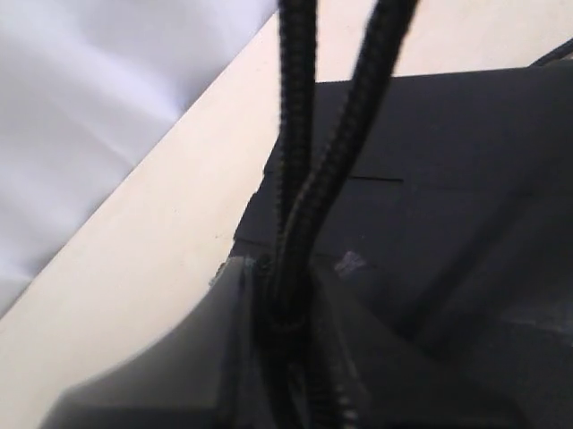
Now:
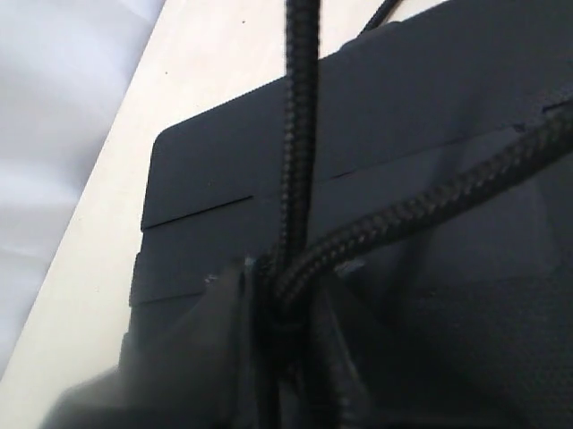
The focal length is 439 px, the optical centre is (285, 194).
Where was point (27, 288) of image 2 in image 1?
[106, 183]
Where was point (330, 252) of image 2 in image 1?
moved
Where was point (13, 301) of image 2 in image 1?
[90, 190]
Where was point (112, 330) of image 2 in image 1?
[180, 253]
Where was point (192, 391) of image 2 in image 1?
on the gripper
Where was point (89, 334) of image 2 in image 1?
[155, 248]
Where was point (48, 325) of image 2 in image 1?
[115, 225]
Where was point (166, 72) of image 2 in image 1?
hidden
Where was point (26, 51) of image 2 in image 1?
out of view
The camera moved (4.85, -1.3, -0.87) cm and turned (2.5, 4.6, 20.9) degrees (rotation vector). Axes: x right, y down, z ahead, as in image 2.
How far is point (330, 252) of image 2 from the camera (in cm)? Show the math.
In image 1: it moved, so can't triangulate
Estimated depth ≈ 9.8 cm
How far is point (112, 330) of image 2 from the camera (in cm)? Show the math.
In image 1: (180, 253)
Lens distortion: small
Corrected for the turn = (180, 253) rotated by (-2.5, -4.6, -20.9) degrees = (174, 315)
Disparity in x = 174 - 112 = 62 px
Pixels from centre = 174 - 285 = -111 px
Depth = (focal length * move right - pixels from centre * move ahead) / disparity = (439 * 4.85 - (-111) * (-0.87)) / 62 = (2129.15 - 96.57) / 62 = 2032.58 / 62 = 32.8 cm
